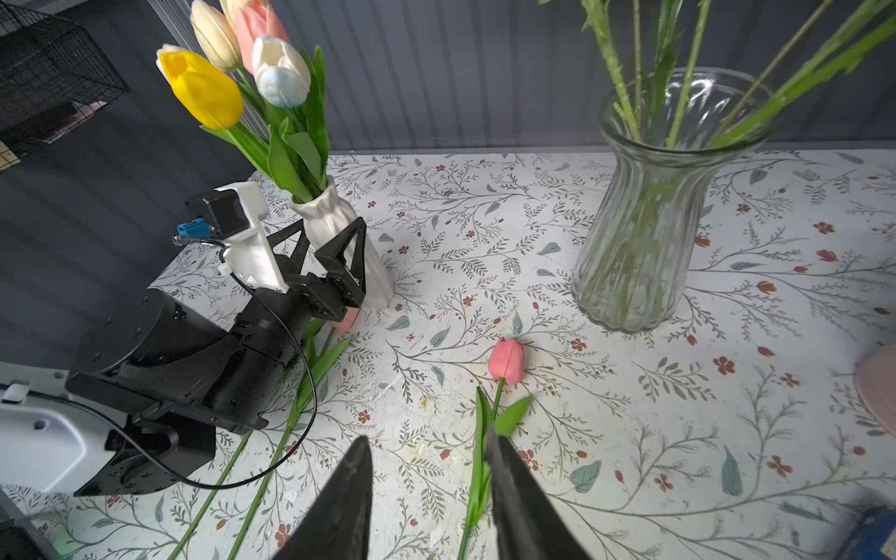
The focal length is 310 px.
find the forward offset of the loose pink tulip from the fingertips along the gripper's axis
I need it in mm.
It's 191 mm.
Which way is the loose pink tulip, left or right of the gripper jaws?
Going by the photo, right.
